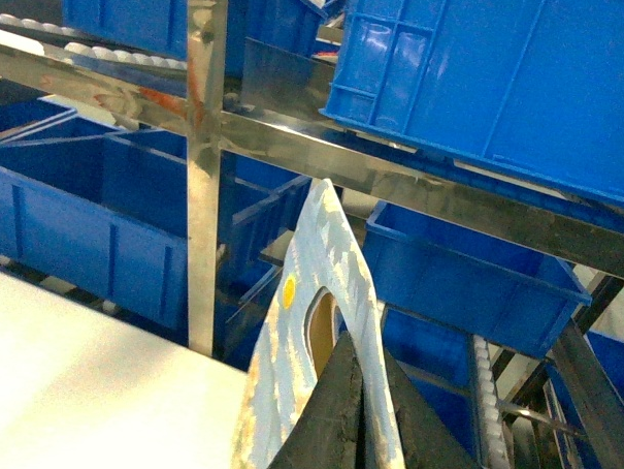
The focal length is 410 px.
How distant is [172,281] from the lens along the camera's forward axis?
634 millimetres

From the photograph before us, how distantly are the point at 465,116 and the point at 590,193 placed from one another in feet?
0.372

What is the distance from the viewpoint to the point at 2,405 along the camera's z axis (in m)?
0.477

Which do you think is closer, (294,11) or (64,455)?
(64,455)

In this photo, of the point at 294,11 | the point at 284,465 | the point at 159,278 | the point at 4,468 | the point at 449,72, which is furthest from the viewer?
the point at 294,11

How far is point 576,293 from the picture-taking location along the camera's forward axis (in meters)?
0.783

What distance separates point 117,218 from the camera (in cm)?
62.5

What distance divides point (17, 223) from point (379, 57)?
67.0 cm

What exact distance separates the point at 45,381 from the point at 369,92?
1.681 ft

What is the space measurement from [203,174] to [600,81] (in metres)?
0.347

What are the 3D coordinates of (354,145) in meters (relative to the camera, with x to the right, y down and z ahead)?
(0.038, -0.081, 0.375)

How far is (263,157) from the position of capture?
39.3cm

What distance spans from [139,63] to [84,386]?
16.33 inches

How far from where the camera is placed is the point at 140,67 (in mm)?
529

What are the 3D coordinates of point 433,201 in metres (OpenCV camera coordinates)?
(0.105, -0.028, 0.356)

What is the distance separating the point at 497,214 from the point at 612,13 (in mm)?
154

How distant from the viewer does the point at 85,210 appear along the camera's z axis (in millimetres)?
637

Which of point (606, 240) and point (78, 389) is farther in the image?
point (78, 389)

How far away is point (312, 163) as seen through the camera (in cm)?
37.8

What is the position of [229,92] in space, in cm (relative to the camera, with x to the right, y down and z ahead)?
(-7.6, -13.1, 38.6)

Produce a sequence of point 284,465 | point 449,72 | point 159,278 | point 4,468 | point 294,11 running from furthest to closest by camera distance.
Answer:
point 294,11 > point 159,278 > point 4,468 > point 449,72 > point 284,465

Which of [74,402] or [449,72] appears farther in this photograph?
[74,402]

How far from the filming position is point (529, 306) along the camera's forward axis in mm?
814
